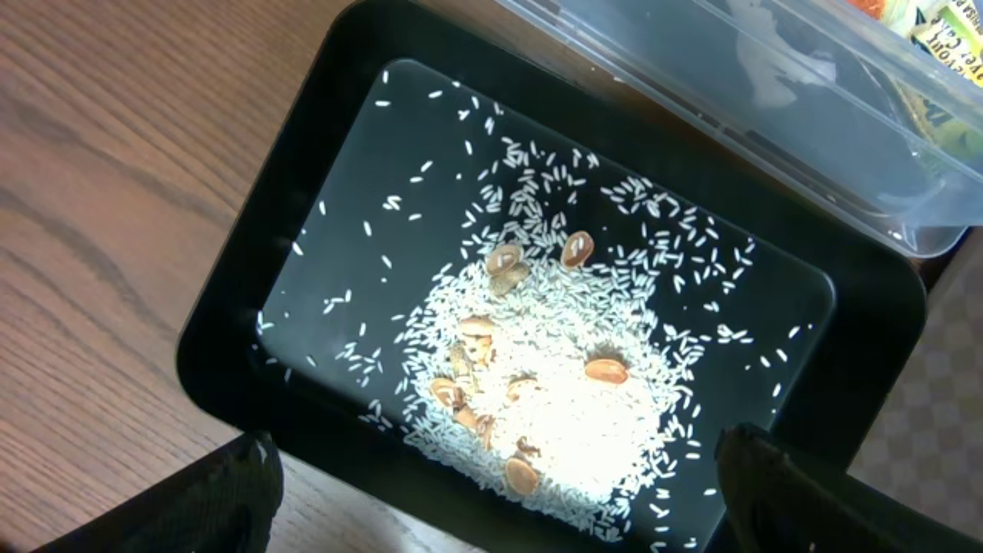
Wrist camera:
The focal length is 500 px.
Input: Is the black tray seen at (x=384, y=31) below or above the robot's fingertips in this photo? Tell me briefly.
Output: The black tray seen at (x=384, y=31) appears above the robot's fingertips in the photo.
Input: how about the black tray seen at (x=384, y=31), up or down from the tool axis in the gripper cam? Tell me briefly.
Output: Camera frame says up.
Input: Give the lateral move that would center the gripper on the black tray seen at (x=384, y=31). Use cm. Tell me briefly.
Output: About 4.8 cm to the left, I think.
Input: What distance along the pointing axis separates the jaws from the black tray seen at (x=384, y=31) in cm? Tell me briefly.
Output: 17.4 cm in the pointing direction.
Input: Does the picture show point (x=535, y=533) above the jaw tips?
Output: No.
